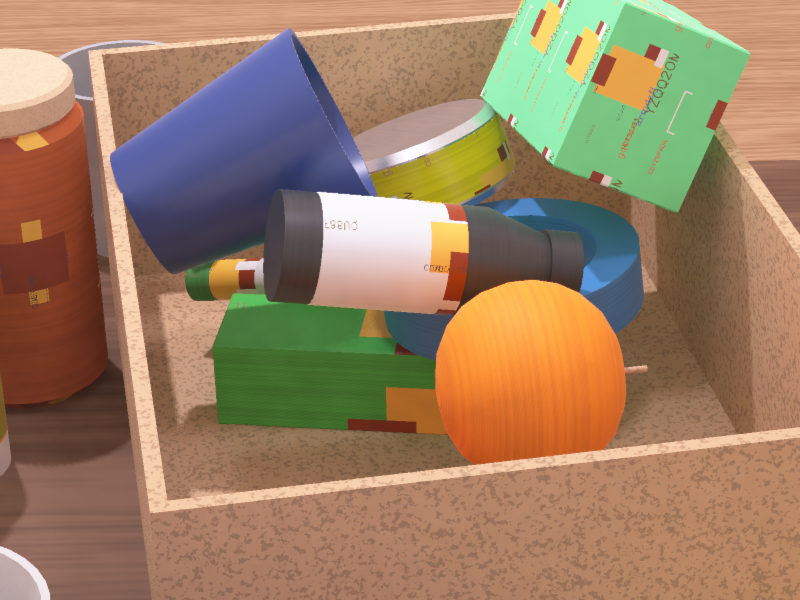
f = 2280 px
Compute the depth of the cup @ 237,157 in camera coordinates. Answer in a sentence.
Looking through the camera, the cup @ 237,157 is about 911 millimetres away.
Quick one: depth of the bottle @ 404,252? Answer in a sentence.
The estimated depth of the bottle @ 404,252 from the camera is 877 millimetres.
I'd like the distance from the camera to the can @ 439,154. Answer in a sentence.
Looking through the camera, the can @ 439,154 is about 988 millimetres away.
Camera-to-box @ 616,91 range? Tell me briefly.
The box @ 616,91 sits 920 millimetres from the camera.
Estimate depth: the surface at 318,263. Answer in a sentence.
From where the picture was taken, the surface at 318,263 is about 870 millimetres away.
